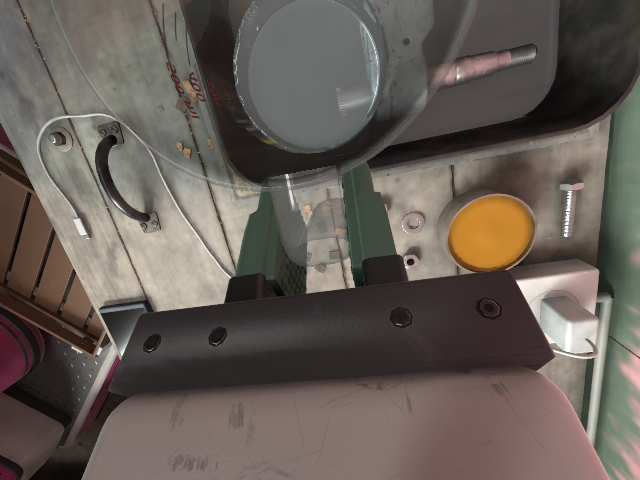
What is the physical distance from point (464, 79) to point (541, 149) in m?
0.116

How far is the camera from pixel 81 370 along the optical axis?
78.2cm

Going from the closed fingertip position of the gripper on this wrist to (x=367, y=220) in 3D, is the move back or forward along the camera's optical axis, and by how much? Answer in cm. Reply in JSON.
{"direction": "back", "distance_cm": 4.1}

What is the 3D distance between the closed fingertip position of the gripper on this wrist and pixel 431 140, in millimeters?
178

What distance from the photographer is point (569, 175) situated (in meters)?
0.278

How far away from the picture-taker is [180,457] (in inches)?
2.07

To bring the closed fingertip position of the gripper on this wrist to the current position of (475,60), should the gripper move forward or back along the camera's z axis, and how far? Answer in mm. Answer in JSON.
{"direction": "forward", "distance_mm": 92}

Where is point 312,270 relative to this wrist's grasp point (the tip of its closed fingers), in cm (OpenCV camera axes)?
(-1.0, 5.5, 20.9)

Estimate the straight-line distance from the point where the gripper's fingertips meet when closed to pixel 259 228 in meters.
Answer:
0.042

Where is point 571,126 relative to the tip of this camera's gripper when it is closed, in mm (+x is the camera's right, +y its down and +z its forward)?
(180, -63, 73)

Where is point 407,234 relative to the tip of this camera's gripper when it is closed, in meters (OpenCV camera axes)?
(0.096, 0.012, 0.183)

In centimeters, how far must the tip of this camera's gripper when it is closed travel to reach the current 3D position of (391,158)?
12.7

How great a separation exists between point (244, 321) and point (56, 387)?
1128mm

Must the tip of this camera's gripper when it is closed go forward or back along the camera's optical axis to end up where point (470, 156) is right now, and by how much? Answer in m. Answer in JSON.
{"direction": "forward", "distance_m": 0.147}

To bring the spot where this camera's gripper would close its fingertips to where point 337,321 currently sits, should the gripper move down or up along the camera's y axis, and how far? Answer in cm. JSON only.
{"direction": "down", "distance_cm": 3.7}

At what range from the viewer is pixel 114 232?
1.144 feet

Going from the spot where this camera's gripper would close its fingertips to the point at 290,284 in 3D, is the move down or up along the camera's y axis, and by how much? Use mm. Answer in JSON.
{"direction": "down", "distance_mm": 34}

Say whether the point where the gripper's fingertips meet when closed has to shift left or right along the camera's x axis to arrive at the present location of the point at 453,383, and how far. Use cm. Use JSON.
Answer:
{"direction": "right", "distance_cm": 2.4}

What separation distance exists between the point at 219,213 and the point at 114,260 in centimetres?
16.1

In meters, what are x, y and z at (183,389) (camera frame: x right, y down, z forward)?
(-0.031, 0.034, 0.064)
